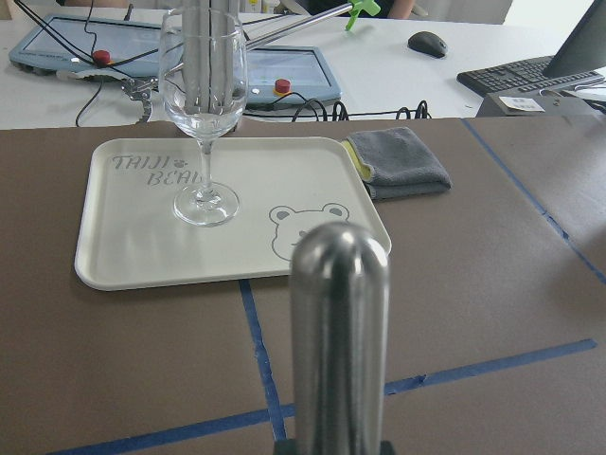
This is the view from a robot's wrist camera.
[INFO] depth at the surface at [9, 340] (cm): 31.3
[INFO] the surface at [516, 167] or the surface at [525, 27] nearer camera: surface at [516, 167]
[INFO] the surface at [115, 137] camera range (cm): 48.0
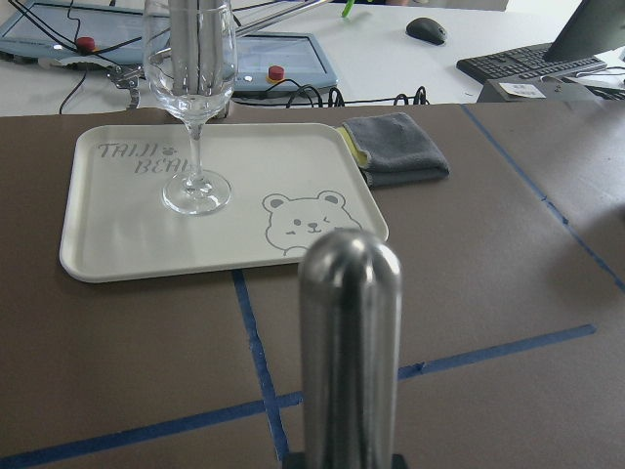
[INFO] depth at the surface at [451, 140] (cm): 63.7
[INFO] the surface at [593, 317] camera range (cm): 44.4
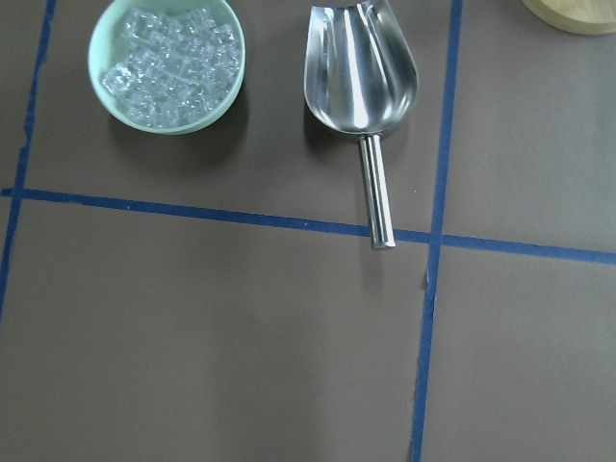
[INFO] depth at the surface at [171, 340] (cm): 40.9
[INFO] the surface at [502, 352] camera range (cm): 38.9
